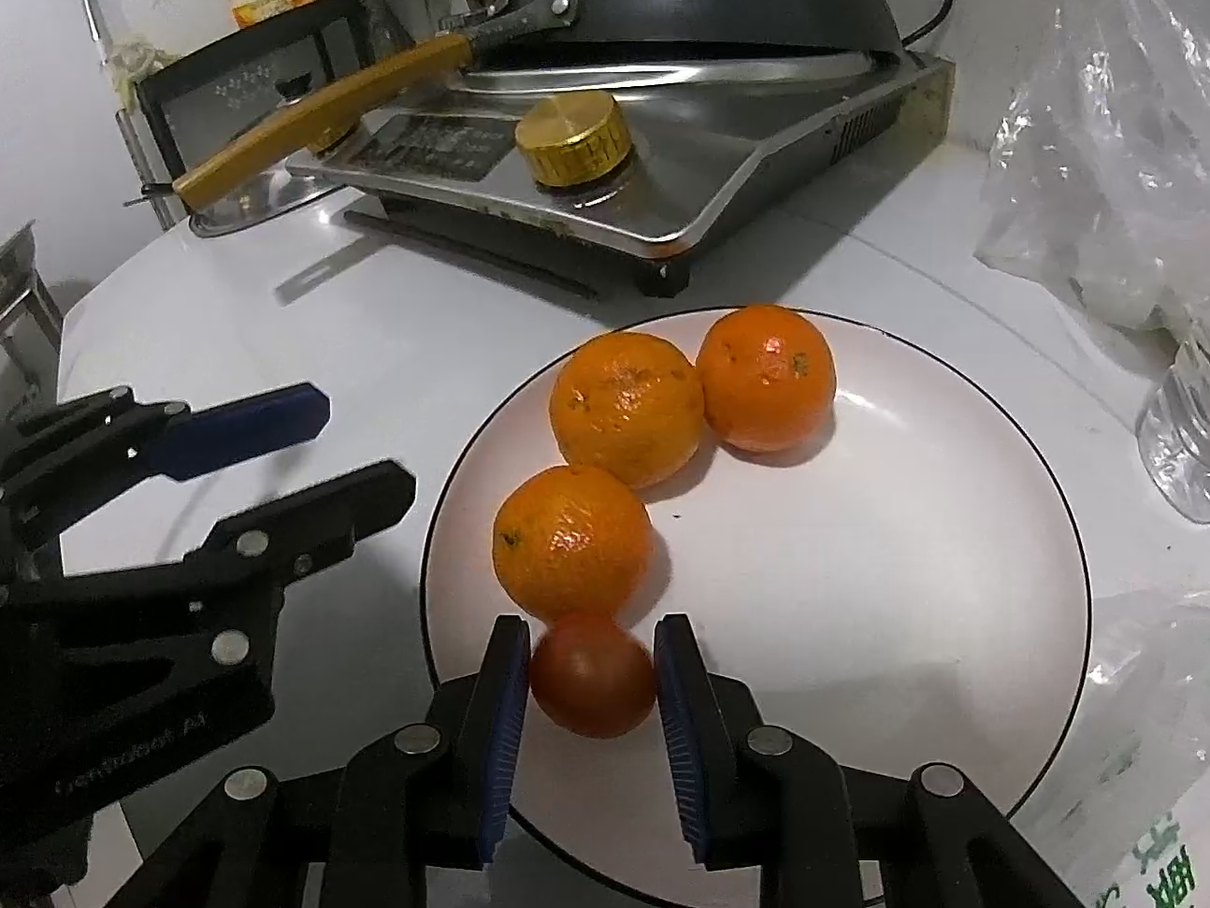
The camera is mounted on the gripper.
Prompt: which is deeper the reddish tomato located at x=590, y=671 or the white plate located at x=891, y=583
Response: Looks like the white plate.

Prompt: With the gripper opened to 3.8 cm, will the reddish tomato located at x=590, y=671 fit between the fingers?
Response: Yes.

